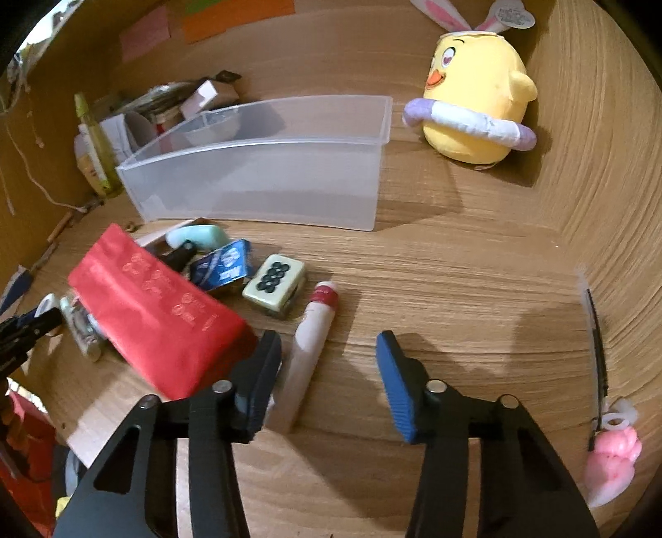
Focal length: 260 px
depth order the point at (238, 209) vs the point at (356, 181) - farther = point at (238, 209)
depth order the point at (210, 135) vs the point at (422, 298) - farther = point at (210, 135)
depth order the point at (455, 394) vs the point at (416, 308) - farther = point at (416, 308)
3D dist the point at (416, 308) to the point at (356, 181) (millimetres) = 87
